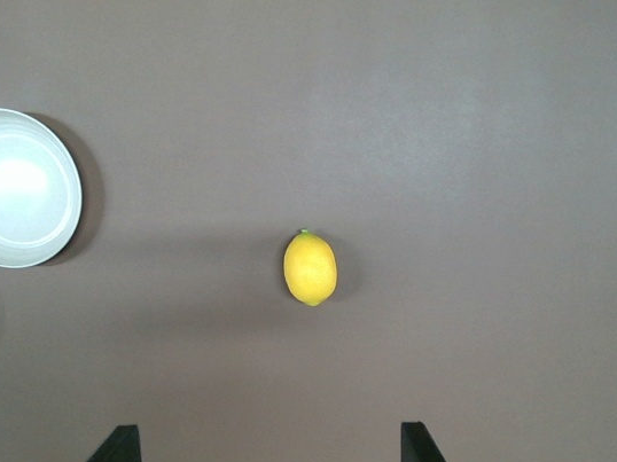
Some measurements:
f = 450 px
Relative to my fingers, the lemon is on my right.
To be level with the lemon, the gripper must still advance 13.9 in.
Seen from the hand camera, aiming at the lemon calls for a shift up.
